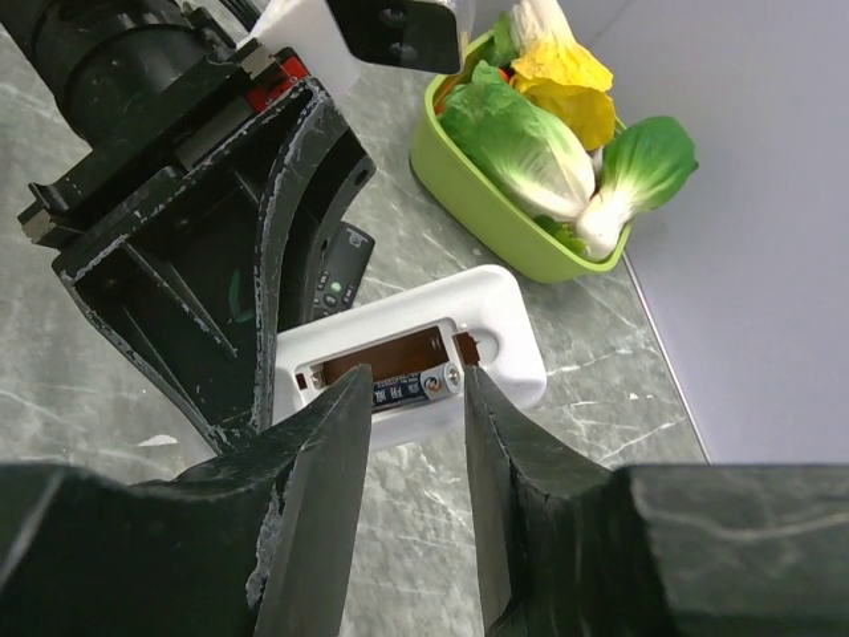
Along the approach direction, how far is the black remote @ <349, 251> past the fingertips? 25.8 centimetres
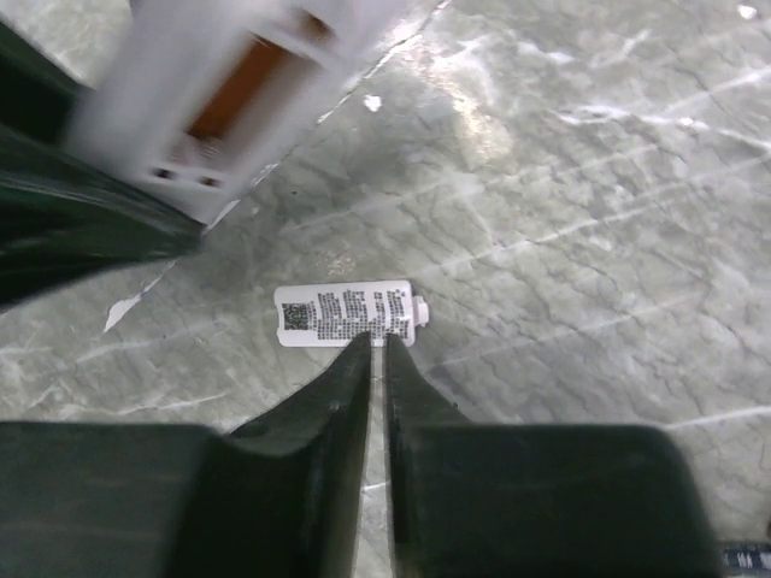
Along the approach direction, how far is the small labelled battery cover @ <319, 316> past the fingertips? 2.7 centimetres
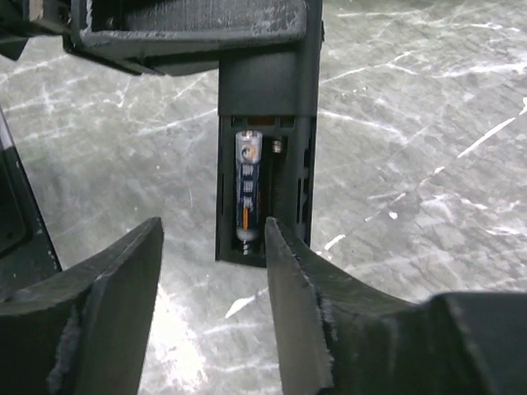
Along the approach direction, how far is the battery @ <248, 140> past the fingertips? 2.3 centimetres
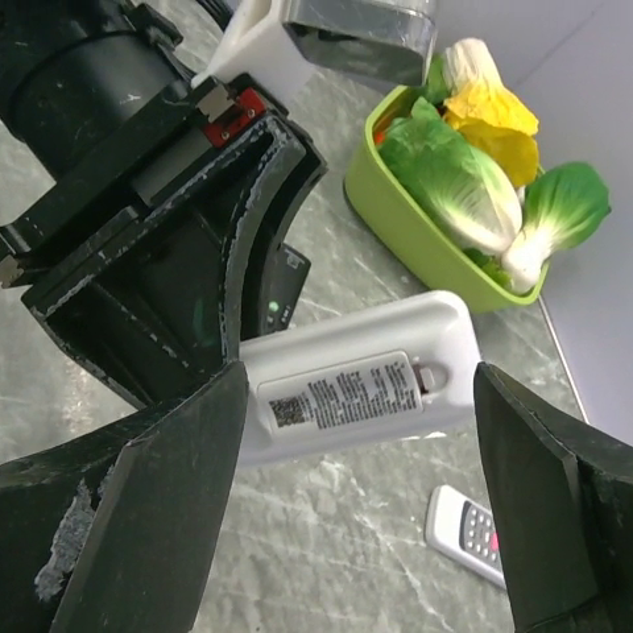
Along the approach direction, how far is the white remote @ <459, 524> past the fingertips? 6.7 centimetres
